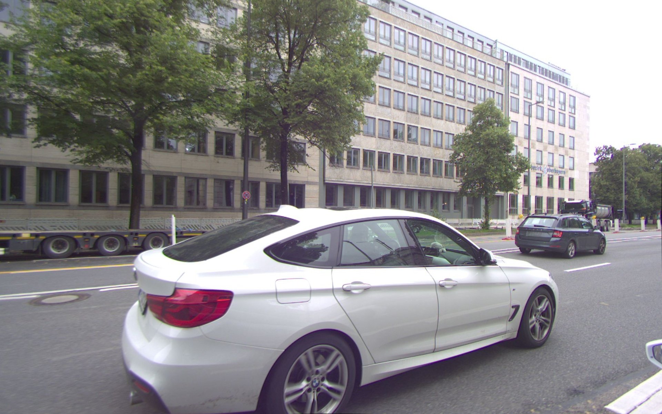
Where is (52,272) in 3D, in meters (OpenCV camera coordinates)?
(-6.63, 1.42, 8.03)

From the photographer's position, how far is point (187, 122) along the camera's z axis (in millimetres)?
13086

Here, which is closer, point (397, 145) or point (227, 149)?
point (227, 149)

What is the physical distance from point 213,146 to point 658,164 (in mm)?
101677

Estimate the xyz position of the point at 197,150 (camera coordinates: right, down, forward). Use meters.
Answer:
(-11.45, -4.76, 28.54)

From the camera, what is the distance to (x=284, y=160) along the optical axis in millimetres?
20076

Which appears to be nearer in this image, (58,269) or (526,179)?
(58,269)

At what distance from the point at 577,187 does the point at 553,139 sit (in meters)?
9.65

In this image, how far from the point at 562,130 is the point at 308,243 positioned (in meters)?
60.6

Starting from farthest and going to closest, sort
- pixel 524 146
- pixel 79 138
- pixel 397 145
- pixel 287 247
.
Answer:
pixel 524 146, pixel 397 145, pixel 79 138, pixel 287 247

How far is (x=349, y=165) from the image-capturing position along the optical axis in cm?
3054

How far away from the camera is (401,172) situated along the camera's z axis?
33856 mm

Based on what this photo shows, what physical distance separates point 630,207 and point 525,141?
2150 inches

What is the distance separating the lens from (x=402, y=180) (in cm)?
3390

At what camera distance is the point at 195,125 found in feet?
43.9

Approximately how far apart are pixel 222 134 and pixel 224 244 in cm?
2462

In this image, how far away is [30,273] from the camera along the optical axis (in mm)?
7716

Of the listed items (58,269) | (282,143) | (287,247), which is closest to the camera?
(287,247)

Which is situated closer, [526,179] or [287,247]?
[287,247]

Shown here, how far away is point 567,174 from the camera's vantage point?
170 feet

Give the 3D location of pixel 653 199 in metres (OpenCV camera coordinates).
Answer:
(72.83, -2.25, 77.24)

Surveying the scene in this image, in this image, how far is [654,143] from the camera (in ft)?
261

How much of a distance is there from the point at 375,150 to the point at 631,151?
251 ft
